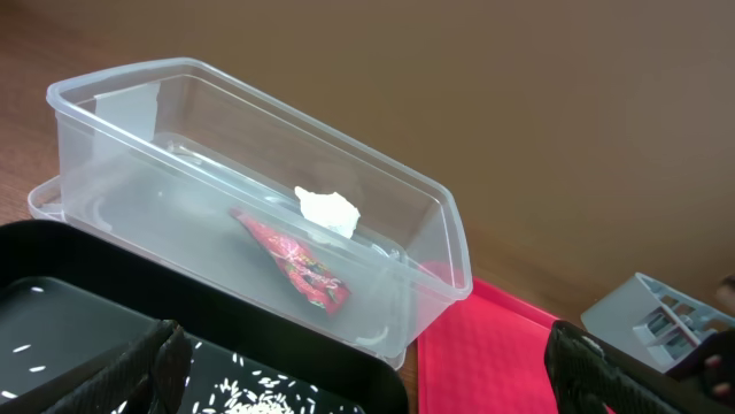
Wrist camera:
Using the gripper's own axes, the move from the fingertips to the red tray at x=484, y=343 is 12 cm right, 23 cm down and 22 cm forward.
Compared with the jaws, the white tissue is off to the left.
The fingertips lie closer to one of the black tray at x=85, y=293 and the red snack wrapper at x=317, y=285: the red snack wrapper.
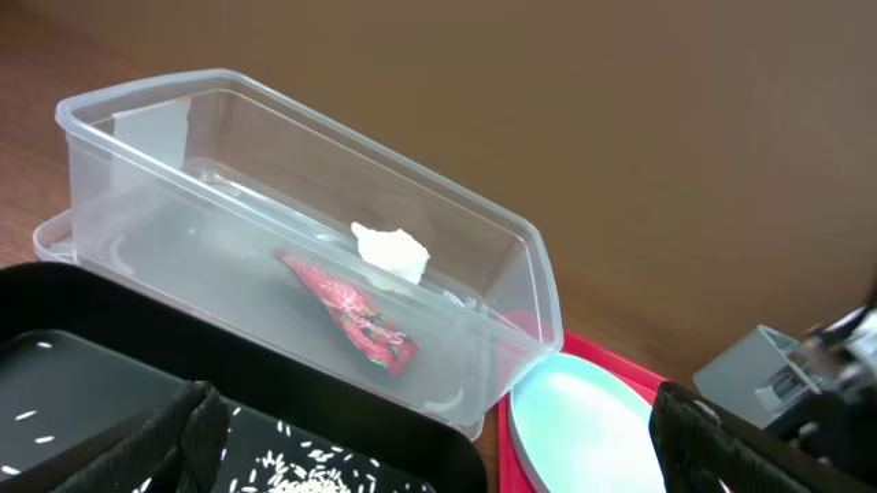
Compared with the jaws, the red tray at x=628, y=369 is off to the right.
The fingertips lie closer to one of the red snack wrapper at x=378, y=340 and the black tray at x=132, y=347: the red snack wrapper.
